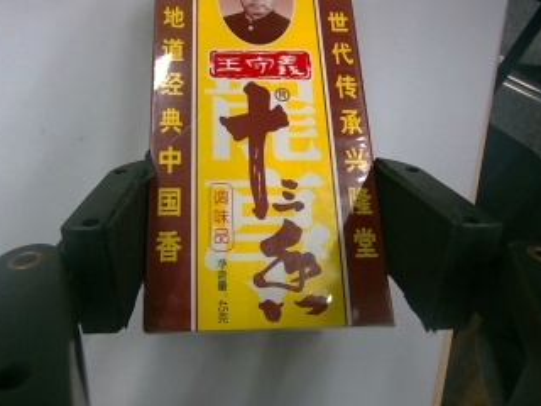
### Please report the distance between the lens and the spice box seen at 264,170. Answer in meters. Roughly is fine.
0.09

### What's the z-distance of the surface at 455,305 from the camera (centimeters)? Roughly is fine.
7

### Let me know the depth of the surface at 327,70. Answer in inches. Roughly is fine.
4

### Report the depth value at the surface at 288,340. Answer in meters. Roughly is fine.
0.11

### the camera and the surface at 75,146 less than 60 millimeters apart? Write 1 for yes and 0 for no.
0

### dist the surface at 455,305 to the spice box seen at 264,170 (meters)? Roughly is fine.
0.05

